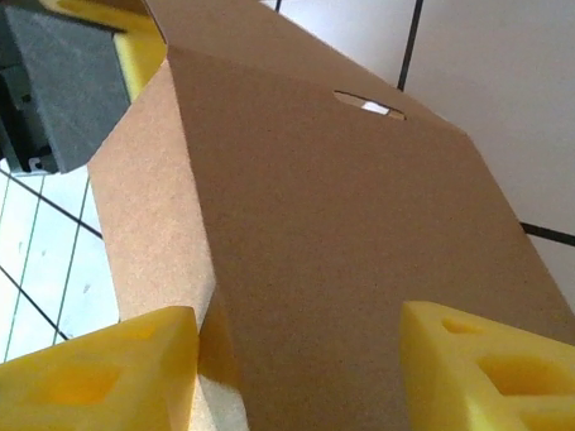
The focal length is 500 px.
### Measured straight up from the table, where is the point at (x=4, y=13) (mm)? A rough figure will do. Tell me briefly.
Measured up from the table, the point at (x=4, y=13) is at 164 mm.

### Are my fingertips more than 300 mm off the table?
no

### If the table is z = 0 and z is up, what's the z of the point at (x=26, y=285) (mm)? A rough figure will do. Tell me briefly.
Relative to the table, the height of the point at (x=26, y=285) is 0 mm.

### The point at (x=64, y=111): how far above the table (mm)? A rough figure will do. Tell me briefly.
The point at (x=64, y=111) is 143 mm above the table.

